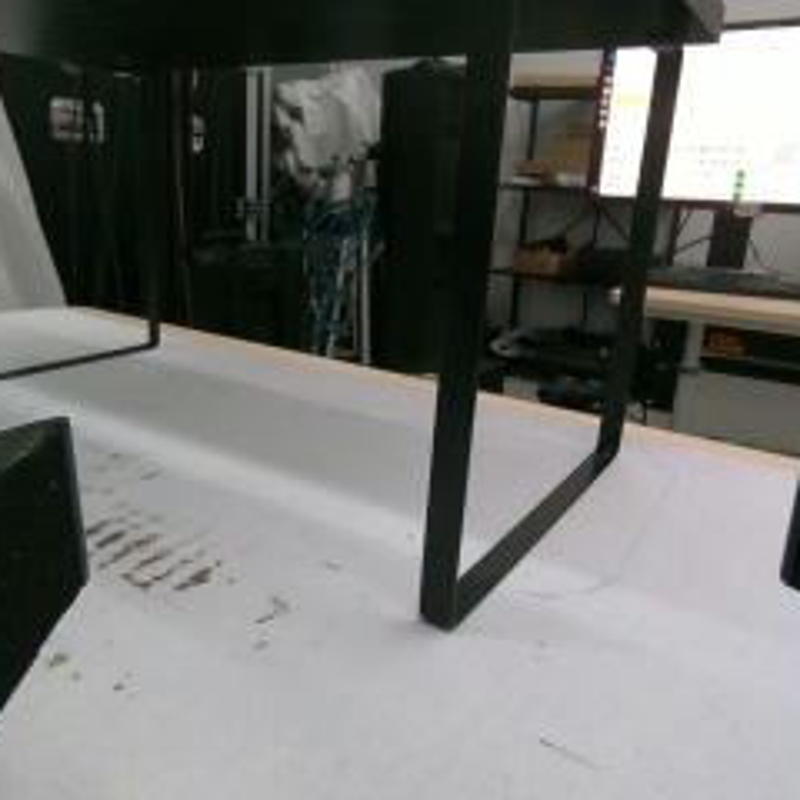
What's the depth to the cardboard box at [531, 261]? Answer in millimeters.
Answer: 3083 mm from the camera.
